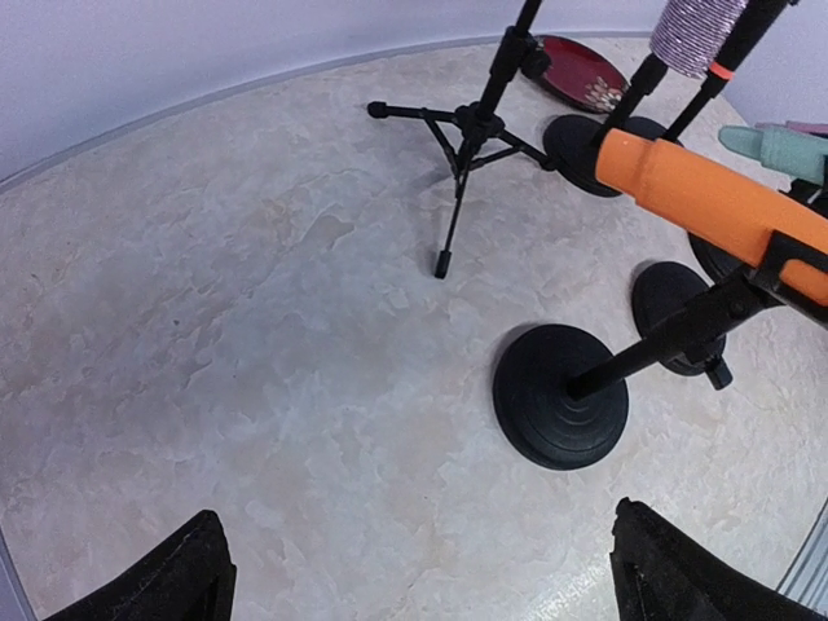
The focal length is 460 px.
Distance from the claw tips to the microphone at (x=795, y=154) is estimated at 319 mm.
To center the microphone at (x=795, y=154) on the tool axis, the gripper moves 251 mm right and 85 mm up.
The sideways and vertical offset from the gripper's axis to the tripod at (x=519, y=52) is 68 mm right and 125 mm up.
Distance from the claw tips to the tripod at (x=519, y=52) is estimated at 286 mm.
